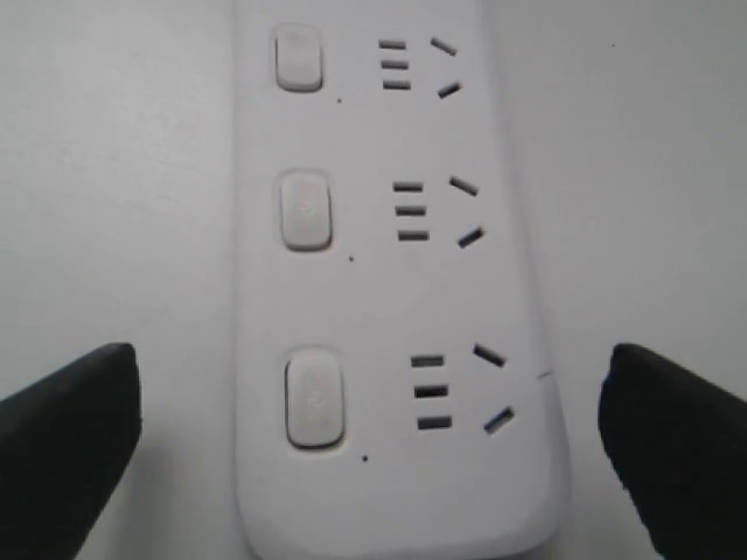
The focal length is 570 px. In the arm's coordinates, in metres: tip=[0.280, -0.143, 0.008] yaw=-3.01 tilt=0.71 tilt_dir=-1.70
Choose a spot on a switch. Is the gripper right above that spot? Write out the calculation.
Switch: at (315, 420)
Where the gripper would land: (379, 407)
Offset right in the image ≈ -0.013 m
Offset up in the image ≈ -0.002 m
Image right, in the arm's axes = (cos(yaw), sin(yaw)) = (cos(-3.01), sin(-3.01)) = (-0.991, -0.131)
Image up, in the arm's axes = (-sin(yaw), cos(yaw)) = (0.131, -0.991)
Move = offset right × image right + offset up × image up = -0.013 × (-0.991, -0.131) + (-0.002) × (0.131, -0.991) = (0.013, 0.004) m
Target = tip + move = (0.280, -0.143) + (0.013, 0.004) = (0.293, -0.139) m
Distance to move = √(0.013² + 0.004²) = 0.014 m
Lined up (within 0.02 m)? 0.014 < 0.02, so yes
